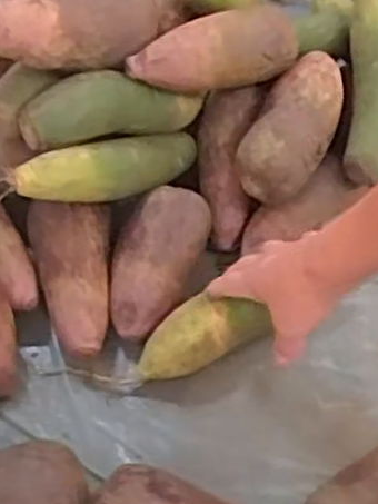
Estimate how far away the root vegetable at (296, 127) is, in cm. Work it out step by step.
Opposite edges: (334, 59), (254, 198)
Physical span ≈ 14.5 cm
Apparent span = √((334 − 254)² + (198 − 59)²) = 160 px
Focal length ≈ 800 px
Distance = focal length × physical span / apparent span = 800 × 14.5 / 160 = 72.5 cm
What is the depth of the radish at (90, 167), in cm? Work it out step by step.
Opposite edges: (7, 183), (196, 156)
Physical span ≈ 16.9 cm
Apparent span = √((196 − 7)² + (183 − 156)²) = 191 px
Distance = focal length × physical span / apparent span = 800 × 16.9 / 191 = 70.8 cm
